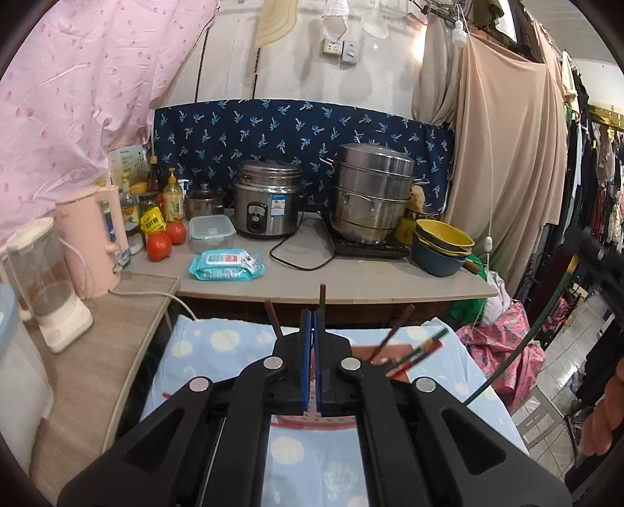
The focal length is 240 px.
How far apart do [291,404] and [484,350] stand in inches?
41.94

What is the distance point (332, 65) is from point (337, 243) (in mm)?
868

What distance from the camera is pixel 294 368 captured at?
78mm

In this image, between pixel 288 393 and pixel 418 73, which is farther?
pixel 418 73

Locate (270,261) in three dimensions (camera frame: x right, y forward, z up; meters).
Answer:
(-0.129, 0.718, -0.024)

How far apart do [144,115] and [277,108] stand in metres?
0.581

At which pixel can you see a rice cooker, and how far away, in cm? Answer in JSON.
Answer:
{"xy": [269, 206], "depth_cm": 77.0}

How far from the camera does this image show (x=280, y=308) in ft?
1.997

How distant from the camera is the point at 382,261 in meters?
0.814

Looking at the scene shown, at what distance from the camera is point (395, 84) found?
95.4 centimetres

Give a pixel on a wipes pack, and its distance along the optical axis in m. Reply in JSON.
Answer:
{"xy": [226, 265], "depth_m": 0.590}

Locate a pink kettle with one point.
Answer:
[93, 242]

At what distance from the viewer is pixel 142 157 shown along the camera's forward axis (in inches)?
31.90

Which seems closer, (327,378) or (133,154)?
(327,378)

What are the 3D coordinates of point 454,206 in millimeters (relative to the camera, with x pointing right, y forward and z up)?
(703, 1025, 233)

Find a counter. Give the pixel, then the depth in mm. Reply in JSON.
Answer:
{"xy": [371, 288], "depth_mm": 657}

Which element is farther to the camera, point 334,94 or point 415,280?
point 334,94

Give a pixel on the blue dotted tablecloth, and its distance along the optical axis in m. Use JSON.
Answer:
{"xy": [218, 351], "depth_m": 0.410}

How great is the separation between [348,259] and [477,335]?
672 millimetres

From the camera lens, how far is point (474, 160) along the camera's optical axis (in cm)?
89.7

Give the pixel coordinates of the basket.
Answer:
(394, 351)

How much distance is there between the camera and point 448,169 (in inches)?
38.97

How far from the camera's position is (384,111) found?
1021 mm
